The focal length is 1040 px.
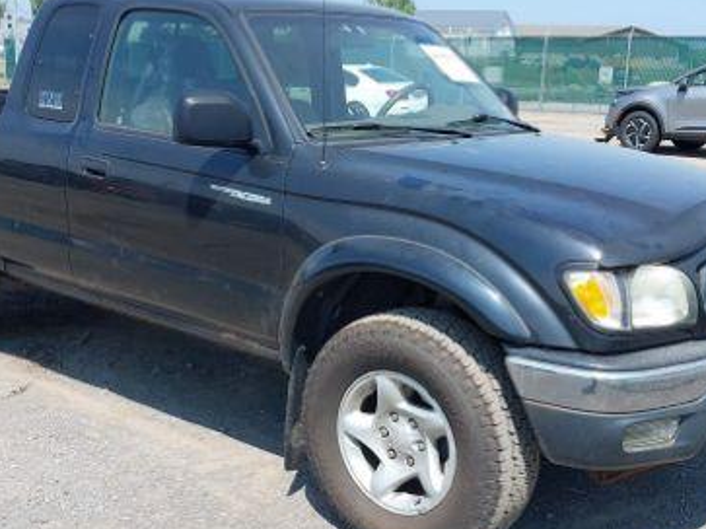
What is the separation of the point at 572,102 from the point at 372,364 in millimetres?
25910

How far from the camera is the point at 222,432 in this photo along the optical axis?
4.71m

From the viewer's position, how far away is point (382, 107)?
4.30m

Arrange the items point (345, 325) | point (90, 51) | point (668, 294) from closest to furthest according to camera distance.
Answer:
point (668, 294)
point (345, 325)
point (90, 51)

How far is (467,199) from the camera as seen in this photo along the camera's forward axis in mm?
3410

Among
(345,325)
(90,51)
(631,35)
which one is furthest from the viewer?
(631,35)

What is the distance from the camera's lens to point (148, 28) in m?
4.50

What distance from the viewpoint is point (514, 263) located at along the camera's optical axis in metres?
3.24

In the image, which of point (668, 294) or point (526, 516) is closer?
point (668, 294)

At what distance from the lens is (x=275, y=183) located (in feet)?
12.7

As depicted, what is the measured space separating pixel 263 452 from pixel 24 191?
5.41 feet

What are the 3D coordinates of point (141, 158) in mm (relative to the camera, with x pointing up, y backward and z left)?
(436, -4304, 875)

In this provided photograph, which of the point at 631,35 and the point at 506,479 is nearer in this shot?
the point at 506,479

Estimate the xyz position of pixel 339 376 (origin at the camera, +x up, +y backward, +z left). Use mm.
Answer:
(-389, -3598, 47)

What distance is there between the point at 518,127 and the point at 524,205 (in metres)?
1.42

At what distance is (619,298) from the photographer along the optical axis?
315cm

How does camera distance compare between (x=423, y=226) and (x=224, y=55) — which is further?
(x=224, y=55)

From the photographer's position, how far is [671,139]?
57.6ft

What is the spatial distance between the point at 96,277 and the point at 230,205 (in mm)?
964

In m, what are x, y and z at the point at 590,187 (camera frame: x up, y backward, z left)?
(0.26, -3.57, -0.81)

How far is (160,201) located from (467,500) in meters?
1.78

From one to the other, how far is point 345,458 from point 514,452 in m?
0.66

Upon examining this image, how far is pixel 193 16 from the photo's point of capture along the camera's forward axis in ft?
14.2
